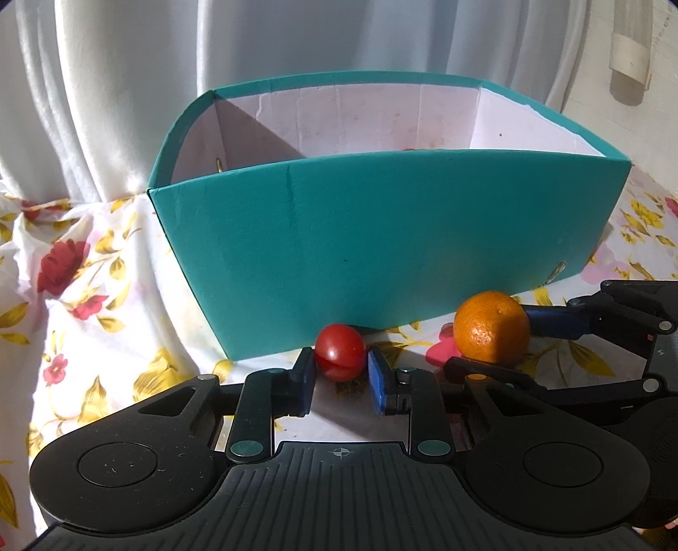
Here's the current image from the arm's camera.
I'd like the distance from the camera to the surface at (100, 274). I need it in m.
Around 0.222m

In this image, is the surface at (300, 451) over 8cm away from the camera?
Nope

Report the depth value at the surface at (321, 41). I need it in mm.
Around 296mm

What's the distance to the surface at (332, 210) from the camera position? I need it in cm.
Around 11.4cm

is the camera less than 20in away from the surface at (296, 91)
Yep

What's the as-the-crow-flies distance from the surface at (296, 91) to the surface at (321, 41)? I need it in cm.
Around 11.9cm

